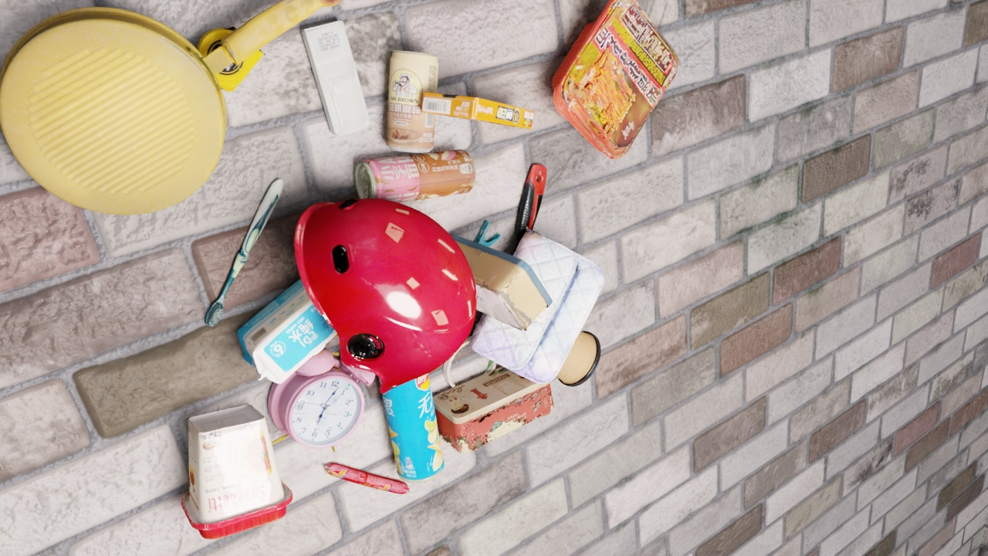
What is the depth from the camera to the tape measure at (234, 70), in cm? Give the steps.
Edges: (202, 35), (247, 74)
True size across the line of sight ≈ 6.3 cm
Size in pixels = sqrt((247 - 202)^2 + (74 - 35)^2) = 60 px
Focal length ≈ 710 px
Depth = focal length * true size / size in pixels = 710 * 6.3 / 60 = 74.5 cm
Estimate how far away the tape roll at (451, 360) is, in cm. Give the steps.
Edges: (442, 372), (495, 364)
True size across the line of sight ≈ 7.9 cm
Size in pixels = sqrt((495 - 442)^2 + (372 - 364)^2) = 54 px
Depth = focal length * true size / size in pixels = 710 * 7.9 / 54 = 103.9 cm
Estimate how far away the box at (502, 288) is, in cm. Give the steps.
Edges: (453, 236), (550, 303)
True size across the line of sight ≈ 15.4 cm
Size in pixels = sqrt((550 - 453)^2 + (303 - 236)^2) = 118 px
Depth = focal length * true size / size in pixels = 710 * 15.4 / 118 = 92.7 cm
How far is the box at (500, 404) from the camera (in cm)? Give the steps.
Edges: (439, 433), (550, 385)
True size across the line of sight ≈ 17.6 cm
Size in pixels = sqrt((550 - 439)^2 + (433 - 385)^2) = 121 px
Depth = focal length * true size / size in pixels = 710 * 17.6 / 121 = 103.3 cm
